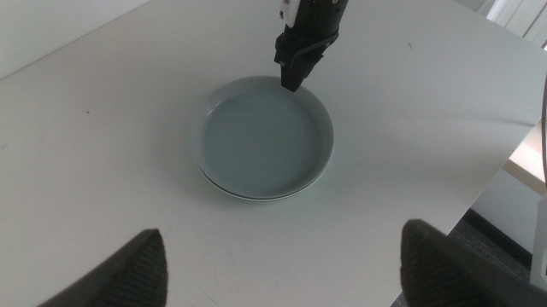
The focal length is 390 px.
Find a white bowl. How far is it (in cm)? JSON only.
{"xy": [255, 196], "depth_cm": 47.0}
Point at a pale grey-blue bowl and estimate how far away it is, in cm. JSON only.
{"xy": [260, 136], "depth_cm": 53.6}
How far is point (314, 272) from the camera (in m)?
0.438
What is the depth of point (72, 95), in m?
0.578
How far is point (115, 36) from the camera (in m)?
0.655
